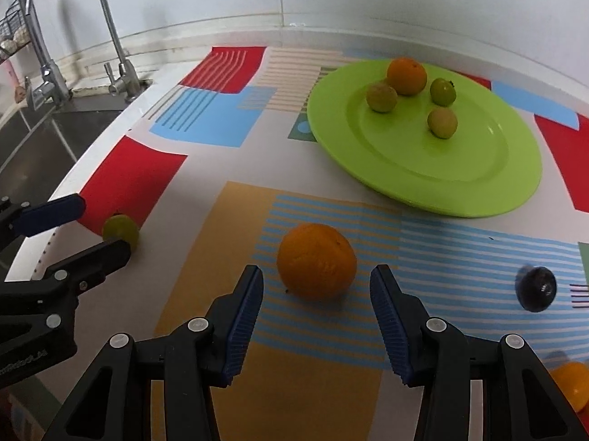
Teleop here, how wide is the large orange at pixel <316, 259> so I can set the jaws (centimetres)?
approximately 3.9 centimetres
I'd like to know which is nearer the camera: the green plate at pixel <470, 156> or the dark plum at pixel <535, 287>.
the dark plum
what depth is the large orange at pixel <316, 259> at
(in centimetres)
approximately 12.4 centimetres
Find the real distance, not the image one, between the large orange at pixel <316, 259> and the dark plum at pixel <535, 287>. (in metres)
approximately 0.131 metres
